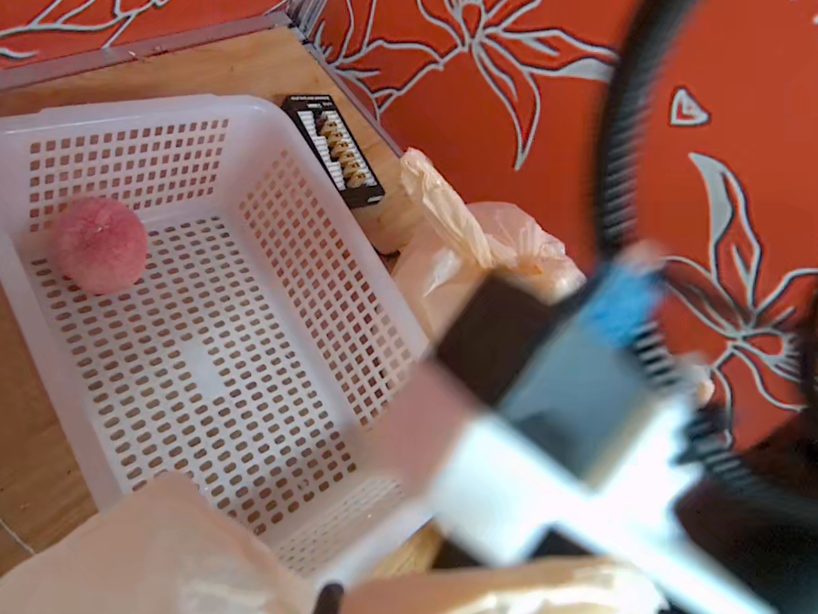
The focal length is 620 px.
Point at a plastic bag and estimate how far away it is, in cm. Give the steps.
Position in the image: (482, 238)
Edge pixels: (394, 277), (515, 206)
Size in the image = √((515 − 394)² + (277 − 206)²) = 140 px
Physical size ≈ 11.6 cm
Depth = focal length × physical size / size in the image = 620 × 11.6 / 140 = 51.4 cm
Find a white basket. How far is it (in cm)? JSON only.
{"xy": [225, 376], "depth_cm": 50.6}
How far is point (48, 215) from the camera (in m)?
0.471
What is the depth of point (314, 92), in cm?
77.5
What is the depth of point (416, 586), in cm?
8.5
